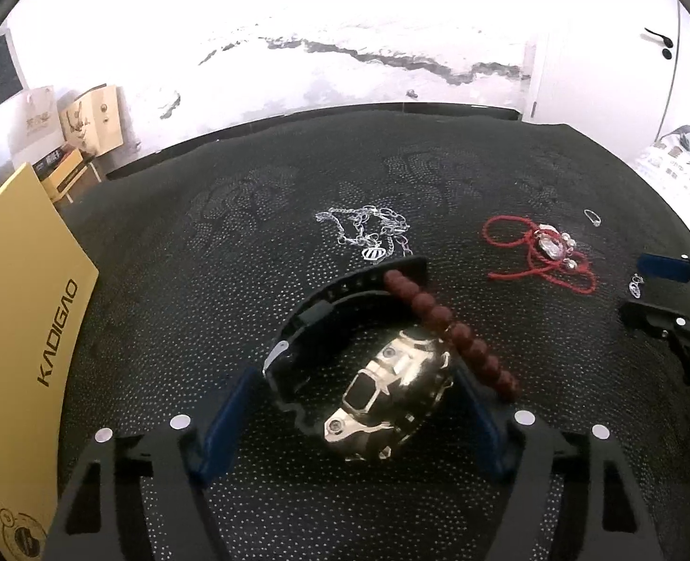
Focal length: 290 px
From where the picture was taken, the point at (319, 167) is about 9 inches away.
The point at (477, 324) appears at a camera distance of 5 inches.
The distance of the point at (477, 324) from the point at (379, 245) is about 3 inches.
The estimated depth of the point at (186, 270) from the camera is 6 inches.
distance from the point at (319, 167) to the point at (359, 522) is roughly 9 inches
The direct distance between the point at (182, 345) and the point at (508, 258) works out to 7 inches.
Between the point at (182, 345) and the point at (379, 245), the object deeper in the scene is the point at (379, 245).
